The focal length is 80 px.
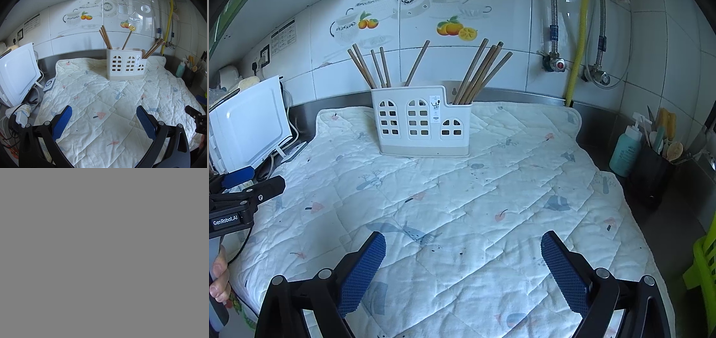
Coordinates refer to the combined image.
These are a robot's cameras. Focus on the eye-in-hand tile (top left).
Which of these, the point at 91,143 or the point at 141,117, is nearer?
the point at 141,117

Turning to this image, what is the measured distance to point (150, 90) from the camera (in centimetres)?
30.3

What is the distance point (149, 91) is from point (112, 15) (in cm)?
44.2

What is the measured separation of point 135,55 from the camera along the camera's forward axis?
30.2 centimetres

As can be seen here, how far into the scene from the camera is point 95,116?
21.5 centimetres

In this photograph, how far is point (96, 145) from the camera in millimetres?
145

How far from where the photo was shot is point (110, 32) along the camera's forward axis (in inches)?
15.32

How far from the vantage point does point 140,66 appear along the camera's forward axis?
34.3 centimetres

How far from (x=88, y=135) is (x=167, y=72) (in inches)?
24.20

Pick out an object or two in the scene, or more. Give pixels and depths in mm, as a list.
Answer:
- quilted mat [98, 98]: 275 mm

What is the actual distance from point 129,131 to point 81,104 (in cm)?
17.4

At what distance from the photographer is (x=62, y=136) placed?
0.510 ft

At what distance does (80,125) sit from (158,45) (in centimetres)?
41.3

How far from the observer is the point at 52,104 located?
0.240 meters

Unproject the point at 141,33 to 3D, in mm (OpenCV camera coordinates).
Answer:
(235, -319, 397)

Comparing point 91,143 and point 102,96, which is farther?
point 102,96

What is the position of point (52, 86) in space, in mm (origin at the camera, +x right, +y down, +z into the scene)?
(-241, 13, 312)
